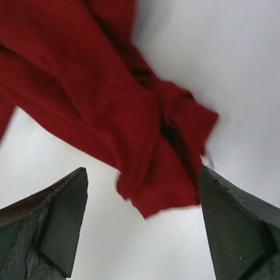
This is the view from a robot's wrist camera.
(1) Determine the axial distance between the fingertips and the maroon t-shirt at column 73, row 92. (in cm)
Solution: ~9.0 centimeters
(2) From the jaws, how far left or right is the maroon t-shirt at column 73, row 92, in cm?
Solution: 6.2 centimeters to the left
